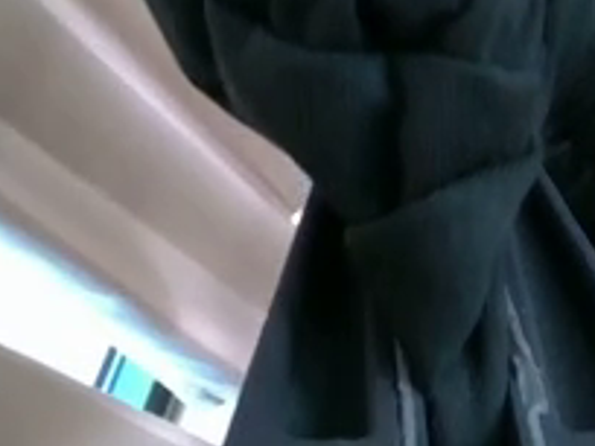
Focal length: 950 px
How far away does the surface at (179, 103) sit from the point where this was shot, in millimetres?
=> Roughly 1055 millimetres
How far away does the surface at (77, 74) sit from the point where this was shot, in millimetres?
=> Roughly 913 millimetres
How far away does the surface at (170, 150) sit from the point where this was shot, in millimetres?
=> Roughly 1060 millimetres
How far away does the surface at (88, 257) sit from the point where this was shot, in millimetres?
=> Roughly 956 millimetres
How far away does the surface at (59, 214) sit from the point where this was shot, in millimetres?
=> Roughly 930 millimetres
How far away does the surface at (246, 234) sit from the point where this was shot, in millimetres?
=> Roughly 1258 millimetres
